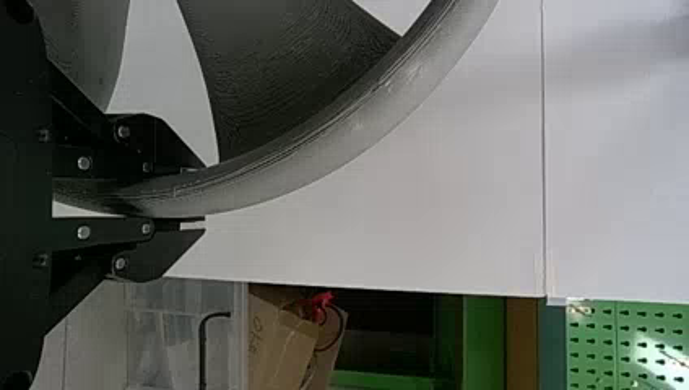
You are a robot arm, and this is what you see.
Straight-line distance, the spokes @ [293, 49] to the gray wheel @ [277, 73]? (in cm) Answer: 1.1
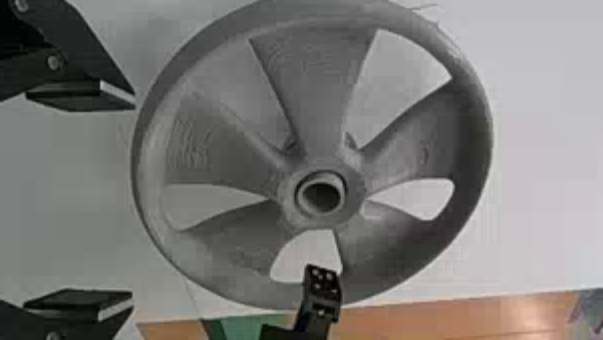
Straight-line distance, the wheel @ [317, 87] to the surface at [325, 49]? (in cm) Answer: 2.6
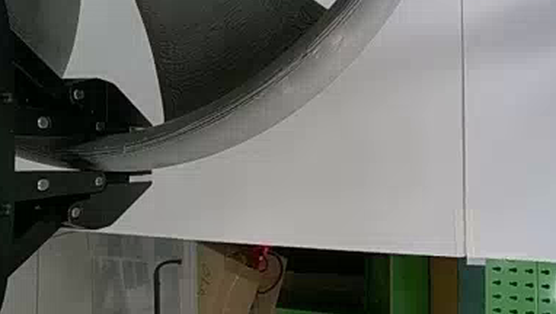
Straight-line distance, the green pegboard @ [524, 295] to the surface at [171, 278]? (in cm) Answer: 120.6
